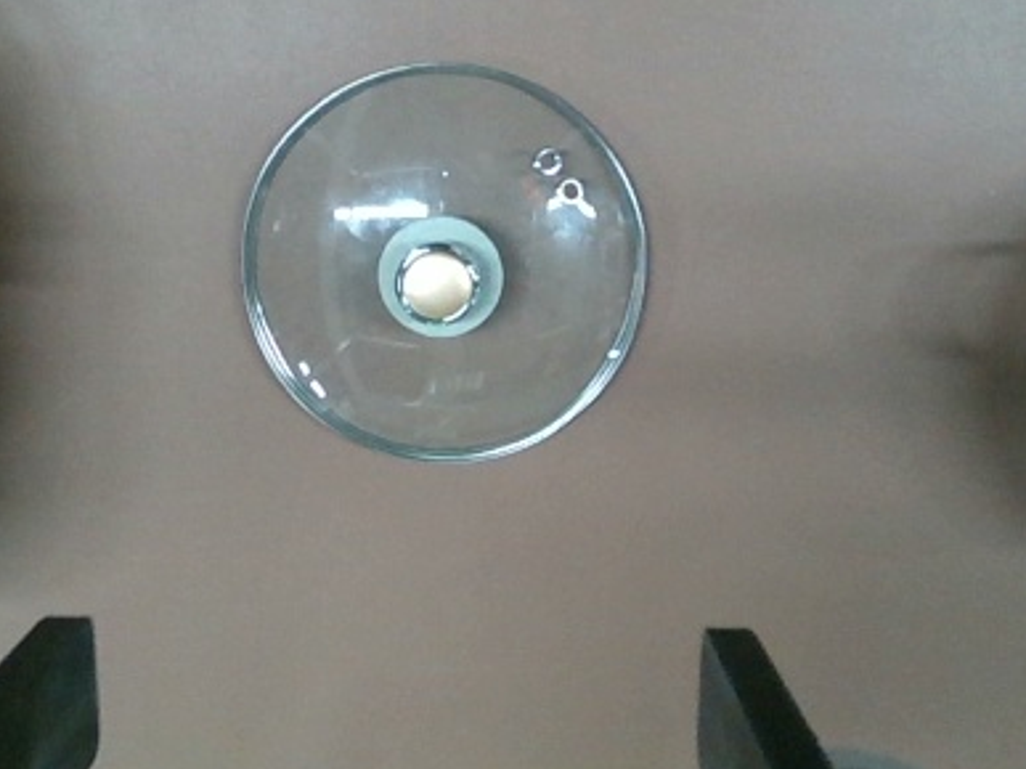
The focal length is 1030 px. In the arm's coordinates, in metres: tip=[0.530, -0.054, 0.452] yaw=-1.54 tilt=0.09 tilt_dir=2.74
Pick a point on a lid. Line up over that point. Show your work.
Lid: at (446, 224)
Going straight down, the gripper lands at: (472, 286)
Gap right in the picture ≈ -0.015 m
Gap up in the picture ≈ 0.032 m
Picture right, in the arm's axes = (cos(yaw), sin(yaw)) = (cos(-1.54), sin(-1.54)) = (0.031, -1.000)
Picture up, in the arm's axes = (-sin(yaw), cos(yaw)) = (1.000, 0.031)
Move = gap right × picture right + gap up × picture up = -0.015 × (0.031, -1.000) + 0.032 × (1.000, 0.031) = (0.032, 0.016) m
Goal = tip + move = (0.530, -0.054) + (0.032, 0.016) = (0.562, -0.038) m
Distance to move = √(0.032² + 0.016²) = 0.036 m
Lined up before moving (within 0.02 m)? 0.036 ≥ 0.02, so no
